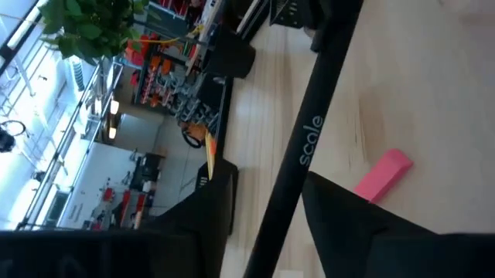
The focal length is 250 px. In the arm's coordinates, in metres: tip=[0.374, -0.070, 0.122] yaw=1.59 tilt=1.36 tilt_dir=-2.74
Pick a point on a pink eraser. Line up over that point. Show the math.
Pink eraser: pixel (394, 164)
Where the gripper would land: (447, 245)
Error right in the image ≈ 0.000 m
Error up in the image ≈ 0.060 m
Image right, in the arm's axes = (cos(yaw), sin(yaw)) = (cos(1.59), sin(1.59)) = (-0.019, 1.000)
Image up, in the arm's axes = (-sin(yaw), cos(yaw)) = (-1.000, -0.019)
Move = error right * image right + error up * image up = 0.000 * (-0.019, 1.000) + 0.060 * (-1.000, -0.019) = (-0.060, -0.001) m
New position = tip + move = (0.374, -0.070) + (-0.060, -0.001) = (0.314, -0.071) m
Length of the move = sqrt((-0.060)^2 + (-0.001)^2) = 0.060 m
Lined up to begin with (within 0.02 m)? 0.060 >= 0.02, so no
